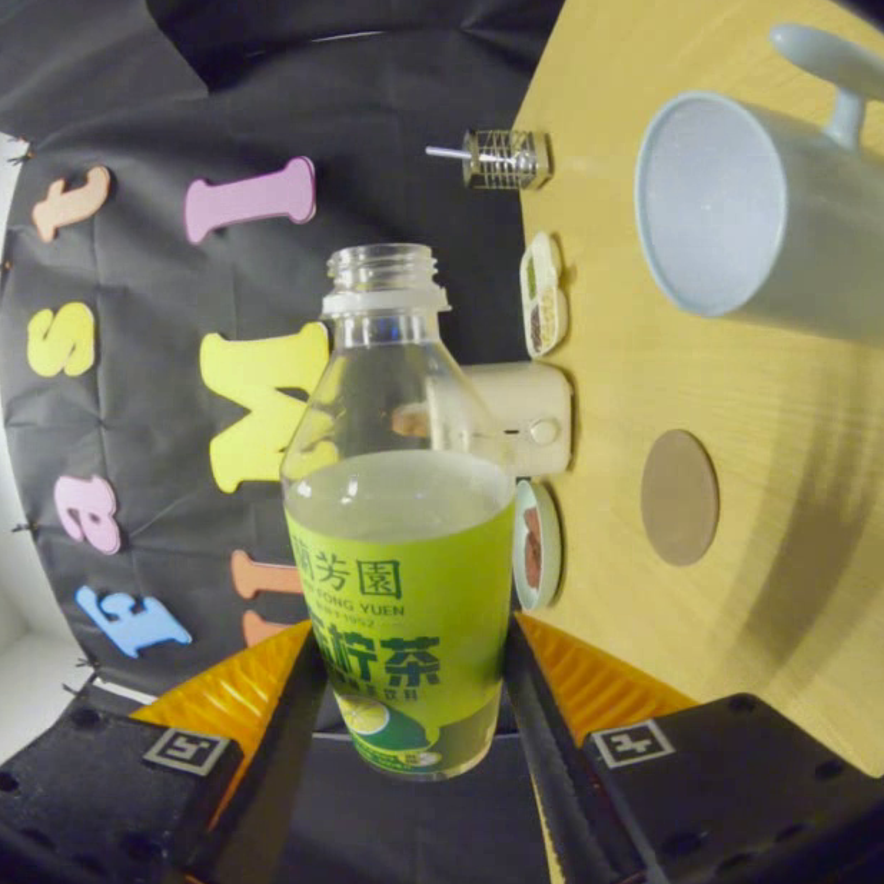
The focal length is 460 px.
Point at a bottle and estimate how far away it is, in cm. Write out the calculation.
Position in the image: (399, 449)
Edge pixels: (288, 522), (509, 503)
Size in pixels = sqrt((509 - 288)^2 + (522 - 503)^2) = 222 px
True size: about 4.8 cm
Depth = focal length * true size / size in pixels = 460 * 4.8 / 222 = 9.9 cm
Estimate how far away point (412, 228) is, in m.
0.735
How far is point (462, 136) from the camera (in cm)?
67.6
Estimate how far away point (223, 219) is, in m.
0.733
